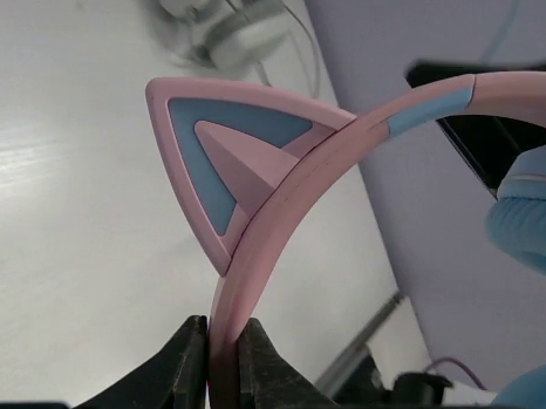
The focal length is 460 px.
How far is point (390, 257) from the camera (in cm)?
86.3
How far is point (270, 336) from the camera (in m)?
0.579
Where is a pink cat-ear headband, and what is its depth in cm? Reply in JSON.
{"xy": [252, 151], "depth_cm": 11.8}
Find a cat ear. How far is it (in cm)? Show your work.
Pixel: (231, 136)
Edges: (151, 82), (276, 186)
Apparent span = √((276 - 151)² + (186 - 82)²) = 163 px
True span ≈ 4.1 cm
Distance from the camera = focal length · true span / apparent span = 460 · 4.1 / 163 = 11.6 cm
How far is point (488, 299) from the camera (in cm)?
79.1
